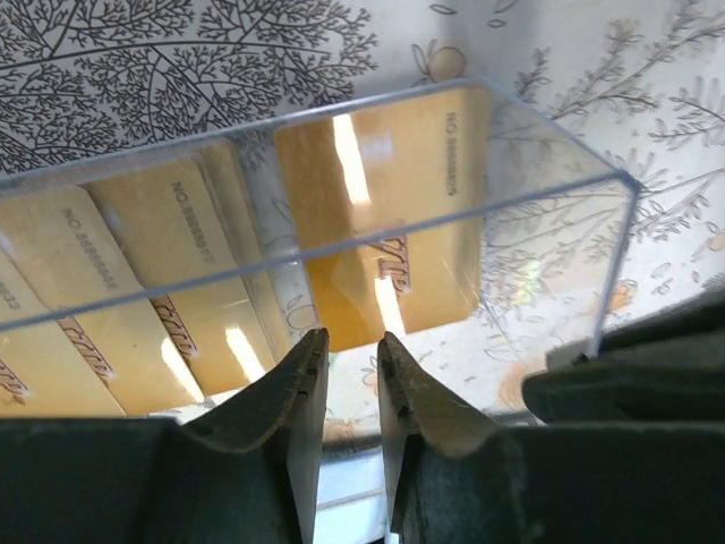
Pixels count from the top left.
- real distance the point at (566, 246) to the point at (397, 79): 0.10 meters.
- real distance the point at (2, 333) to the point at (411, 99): 0.13 meters.
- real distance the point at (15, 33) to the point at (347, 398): 0.17 meters.
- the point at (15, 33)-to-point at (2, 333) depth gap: 0.03 meters.
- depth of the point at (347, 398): 0.21 meters.
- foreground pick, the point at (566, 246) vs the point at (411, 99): The point at (411, 99).
